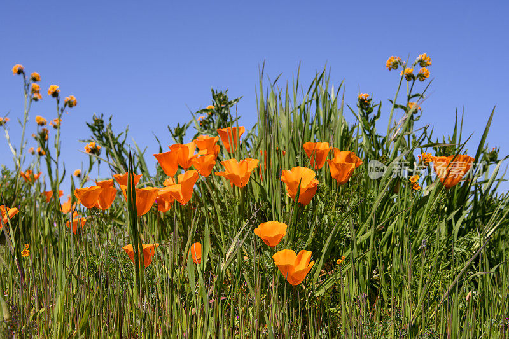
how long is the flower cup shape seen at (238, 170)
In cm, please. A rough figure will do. 5 centimeters
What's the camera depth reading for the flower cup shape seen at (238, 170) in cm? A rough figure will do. 64 centimeters
